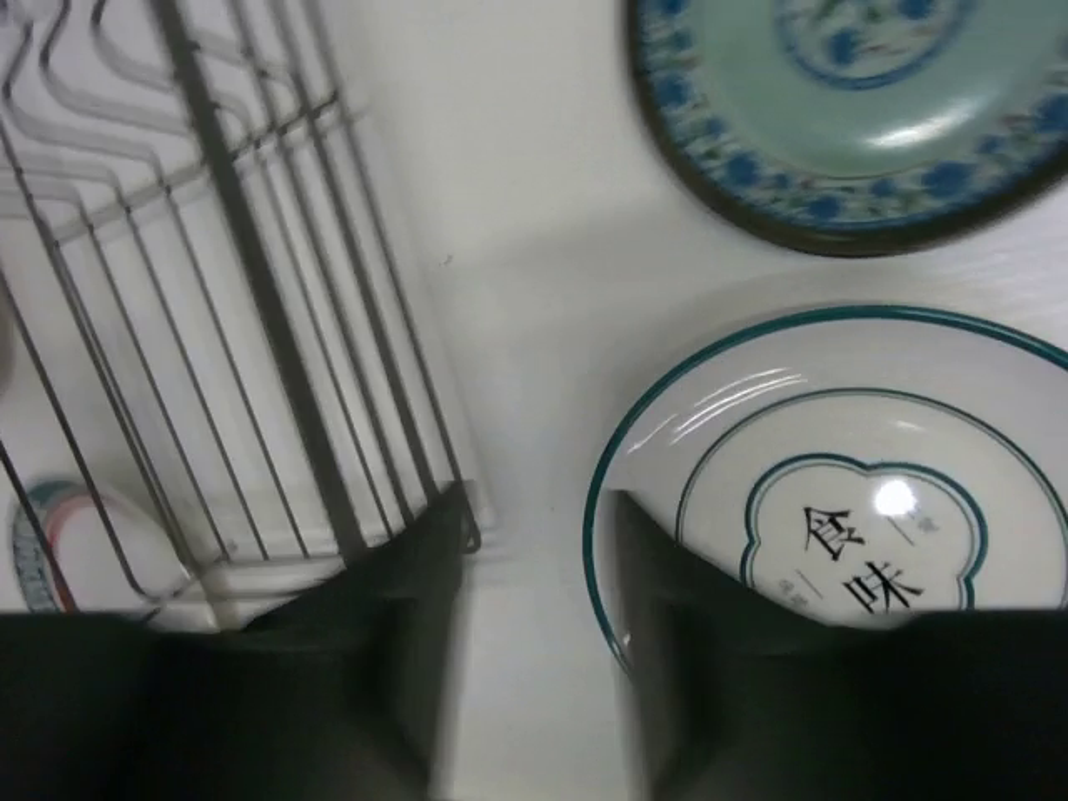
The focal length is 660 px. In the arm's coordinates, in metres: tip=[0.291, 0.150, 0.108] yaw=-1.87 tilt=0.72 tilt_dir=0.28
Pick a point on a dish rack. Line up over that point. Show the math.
Dish rack: pixel (221, 362)
Going straight down, the gripper lands at: (669, 389)
Error right in the picture ≈ -0.242 m
Error up in the picture ≈ -0.009 m (measured parallel to the ground, though from here the point appears above the landing spot)
Picture right, in the arm's axes = (cos(yaw), sin(yaw)) = (cos(-1.87), sin(-1.87)) = (-0.295, -0.956)
Picture up, in the arm's axes = (-sin(yaw), cos(yaw)) = (0.956, -0.295)
Move = error right × picture right + error up × picture up = -0.242 × (-0.295, -0.956) + (-0.009) × (0.956, -0.295) = (0.063, 0.234) m
Target = tip + move = (0.291, 0.150) + (0.063, 0.234) = (0.354, 0.384) m
Distance to move = √(0.063² + 0.234²) = 0.242 m
Lined up before the move (within 0.02 m)? 0.242 ≥ 0.02, so no
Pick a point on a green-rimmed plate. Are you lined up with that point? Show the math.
Green-rimmed plate: pixel (843, 125)
Going straight down, the gripper lands at: (669, 389)
Error right in the picture ≈ 0.051 m
Error up in the picture ≈ 0.091 m
Picture right, in the arm's axes = (cos(yaw), sin(yaw)) = (cos(-1.87), sin(-1.87)) = (-0.295, -0.956)
Picture up, in the arm's axes = (-sin(yaw), cos(yaw)) = (0.956, -0.295)
Move = error right × picture right + error up × picture up = 0.051 × (-0.295, -0.956) + 0.091 × (0.956, -0.295) = (0.072, -0.076) m
Target = tip + move = (0.291, 0.150) + (0.072, -0.076) = (0.363, 0.074) m
Distance to move = √(0.072² + (-0.076)²) = 0.105 m
Lined up (within 0.02 m)? 0.105 ≥ 0.02, so no
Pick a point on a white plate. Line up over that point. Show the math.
White plate: pixel (861, 459)
Going straight down, the gripper lands at: (669, 389)
Error right in the picture ≈ 0.069 m
Error up in the picture ≈ -0.020 m
Picture right, in the arm's axes = (cos(yaw), sin(yaw)) = (cos(-1.87), sin(-1.87)) = (-0.295, -0.956)
Picture up, in the arm's axes = (-sin(yaw), cos(yaw)) = (0.956, -0.295)
Move = error right × picture right + error up × picture up = 0.069 × (-0.295, -0.956) + (-0.020) × (0.956, -0.295) = (-0.039, -0.060) m
Target = tip + move = (0.291, 0.150) + (-0.039, -0.060) = (0.252, 0.090) m
Distance to move = √((-0.039)² + (-0.060)²) = 0.072 m
Lined up before the move (within 0.02 m)? 0.072 ≥ 0.02, so no
